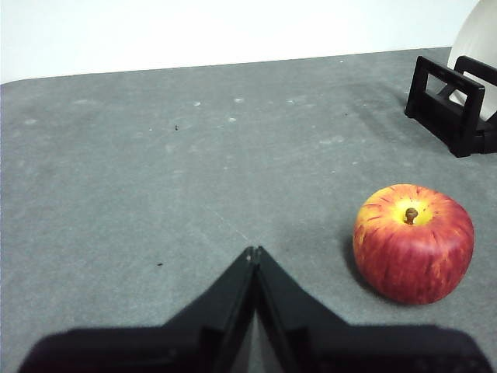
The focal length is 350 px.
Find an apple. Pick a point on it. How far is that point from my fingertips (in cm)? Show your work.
Where the fingertips would meet: pixel (257, 271), depth: about 12.3 cm
Apple: pixel (413, 240), depth: about 20.6 cm
Forward = object depth - fingertip depth = 20.6 - 12.3 = 8.3 cm
Right of the fingertips: about 9.2 cm
Down from the fingertips: about 0.2 cm
Distance = sqrt(forward^2 + right^2 + down^2) = sqrt(8.3^2 + 9.2^2 + 0.2^2) = 12.4 cm
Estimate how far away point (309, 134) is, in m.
0.446
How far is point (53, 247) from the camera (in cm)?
29.6
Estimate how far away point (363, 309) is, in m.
0.238
